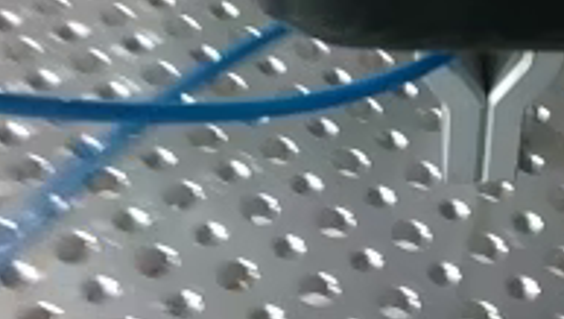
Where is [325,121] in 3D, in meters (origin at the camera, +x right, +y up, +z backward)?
(0.012, 0.011, -0.252)

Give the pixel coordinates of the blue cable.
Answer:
[74,109]

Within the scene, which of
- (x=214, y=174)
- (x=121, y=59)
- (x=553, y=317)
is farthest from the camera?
(x=121, y=59)

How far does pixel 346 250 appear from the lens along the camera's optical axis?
0.739 ft

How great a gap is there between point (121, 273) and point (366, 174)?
67 mm

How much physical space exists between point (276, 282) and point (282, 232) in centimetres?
1.4

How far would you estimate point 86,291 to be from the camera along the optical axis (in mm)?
221

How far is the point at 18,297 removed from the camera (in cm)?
22.0

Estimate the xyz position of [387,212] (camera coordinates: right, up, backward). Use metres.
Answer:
(0.027, -0.014, -0.232)

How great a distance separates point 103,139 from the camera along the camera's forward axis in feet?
0.814

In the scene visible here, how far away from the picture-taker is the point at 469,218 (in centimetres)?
23.1

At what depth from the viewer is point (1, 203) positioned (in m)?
0.236

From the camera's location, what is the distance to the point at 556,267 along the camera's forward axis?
22.3 centimetres

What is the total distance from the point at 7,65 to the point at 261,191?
8.5cm

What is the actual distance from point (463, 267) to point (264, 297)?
0.050m

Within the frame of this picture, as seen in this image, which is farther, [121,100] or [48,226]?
[121,100]

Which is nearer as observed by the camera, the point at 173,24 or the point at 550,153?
the point at 550,153

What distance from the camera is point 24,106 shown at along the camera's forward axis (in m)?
0.255
